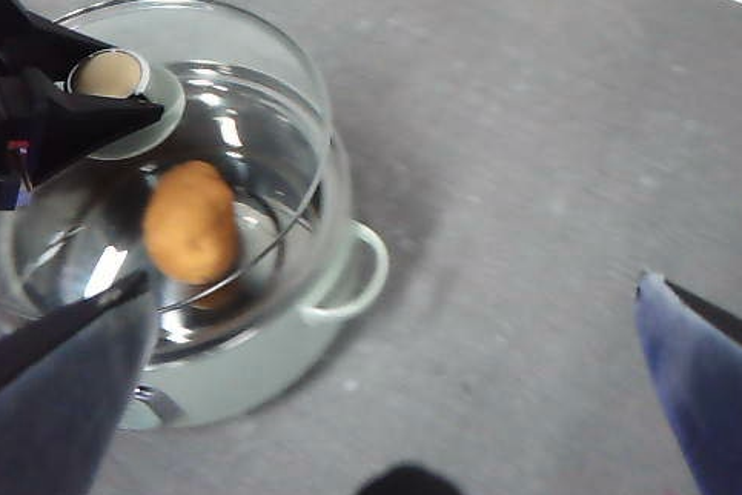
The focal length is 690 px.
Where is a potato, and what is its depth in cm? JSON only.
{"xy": [192, 223], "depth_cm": 48.4}
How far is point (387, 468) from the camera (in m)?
0.49
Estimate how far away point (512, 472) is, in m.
0.49
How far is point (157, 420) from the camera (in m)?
0.44
